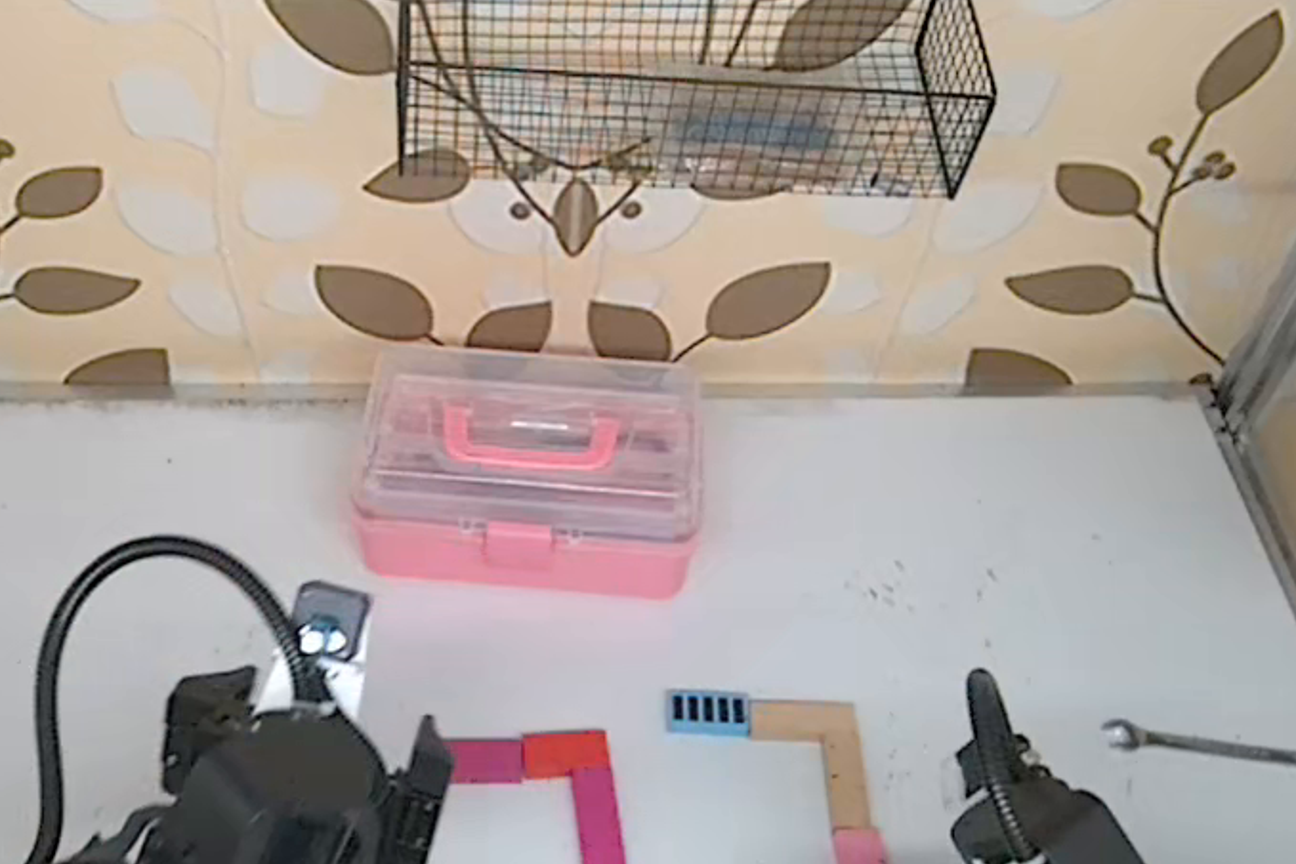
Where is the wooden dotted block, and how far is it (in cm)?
(850, 794), 98.0 cm
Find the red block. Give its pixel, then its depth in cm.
(554, 756), 99.3 cm
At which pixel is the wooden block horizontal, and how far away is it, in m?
(829, 721), 1.020 m
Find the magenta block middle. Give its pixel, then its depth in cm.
(600, 822), 97.0 cm
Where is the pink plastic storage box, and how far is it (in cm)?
(535, 473), 101.4 cm
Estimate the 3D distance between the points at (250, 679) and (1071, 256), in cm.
79.3
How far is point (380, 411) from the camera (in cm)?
108.0
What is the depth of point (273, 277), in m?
1.168
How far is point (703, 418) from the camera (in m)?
1.189
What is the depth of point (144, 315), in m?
1.202
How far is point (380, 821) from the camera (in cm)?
65.6
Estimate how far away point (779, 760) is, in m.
1.006
